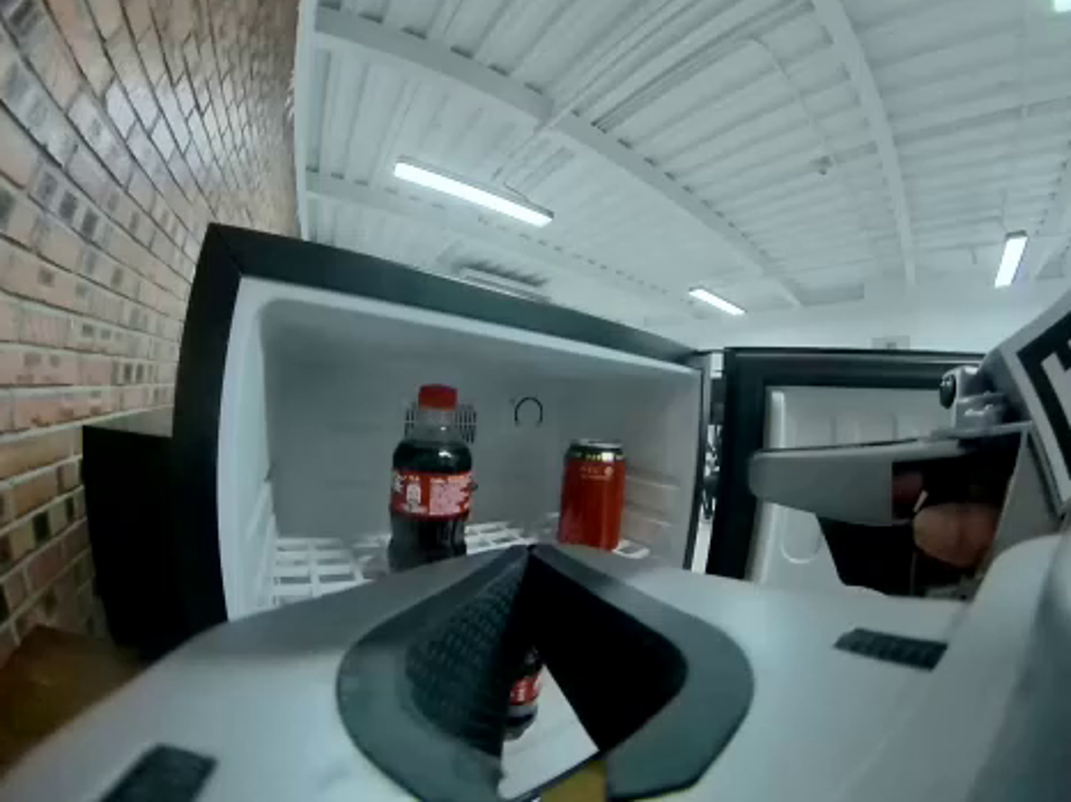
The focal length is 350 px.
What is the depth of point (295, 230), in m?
2.212
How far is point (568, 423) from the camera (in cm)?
46.0
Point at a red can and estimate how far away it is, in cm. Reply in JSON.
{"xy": [591, 495], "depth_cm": 32.2}
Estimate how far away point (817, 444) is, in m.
0.254
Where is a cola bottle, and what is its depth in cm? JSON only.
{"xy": [428, 486], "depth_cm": 22.7}
